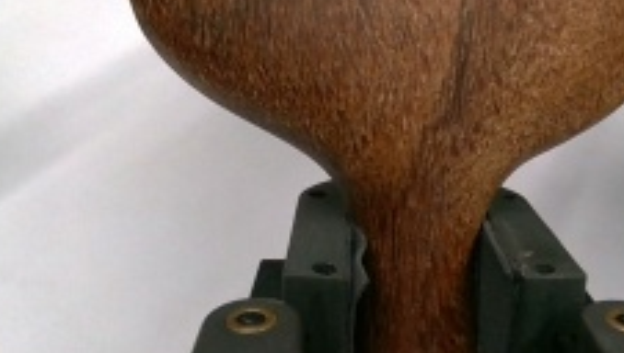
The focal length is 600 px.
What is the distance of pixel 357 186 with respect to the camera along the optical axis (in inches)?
3.07

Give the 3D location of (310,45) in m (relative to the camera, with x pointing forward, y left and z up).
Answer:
(0.075, 0.000, 0.016)

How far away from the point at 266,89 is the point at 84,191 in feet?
0.48

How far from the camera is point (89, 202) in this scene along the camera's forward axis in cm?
20.3

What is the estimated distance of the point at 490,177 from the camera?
7.6cm

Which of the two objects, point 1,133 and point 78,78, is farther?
point 78,78

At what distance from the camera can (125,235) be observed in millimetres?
194

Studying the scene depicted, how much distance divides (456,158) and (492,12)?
0.02 m

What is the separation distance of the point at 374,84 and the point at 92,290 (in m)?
0.13

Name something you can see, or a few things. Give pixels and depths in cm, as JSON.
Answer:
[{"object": "hairbrush", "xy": [404, 67], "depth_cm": 7.4}]

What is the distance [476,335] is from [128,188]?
0.15 metres

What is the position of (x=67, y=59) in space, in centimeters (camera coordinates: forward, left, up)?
(25.6, 9.8, 4.7)

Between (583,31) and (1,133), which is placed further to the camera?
(1,133)

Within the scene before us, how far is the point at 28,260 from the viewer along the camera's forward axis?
18.4 cm

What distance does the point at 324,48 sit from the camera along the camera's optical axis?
7.5 cm

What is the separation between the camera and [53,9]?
280 millimetres

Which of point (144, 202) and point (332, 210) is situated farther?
point (144, 202)

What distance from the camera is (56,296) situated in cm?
17.6
